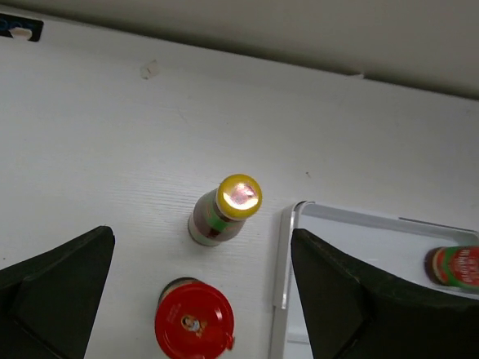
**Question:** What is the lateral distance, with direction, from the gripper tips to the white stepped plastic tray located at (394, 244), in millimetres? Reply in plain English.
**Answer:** The left/right displacement of the white stepped plastic tray located at (394, 244) relative to the tool tip is 258 mm right.

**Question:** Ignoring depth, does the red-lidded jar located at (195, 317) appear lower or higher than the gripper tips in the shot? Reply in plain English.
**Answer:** The red-lidded jar located at (195, 317) is lower in the shot.

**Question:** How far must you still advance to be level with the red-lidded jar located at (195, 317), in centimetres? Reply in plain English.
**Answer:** In the gripper's forward direction, the gap from the tips to the red-lidded jar located at (195, 317) measures 0.9 cm.

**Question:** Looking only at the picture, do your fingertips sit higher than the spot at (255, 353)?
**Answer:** Yep.

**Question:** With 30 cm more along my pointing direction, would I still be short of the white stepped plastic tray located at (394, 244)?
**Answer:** nope

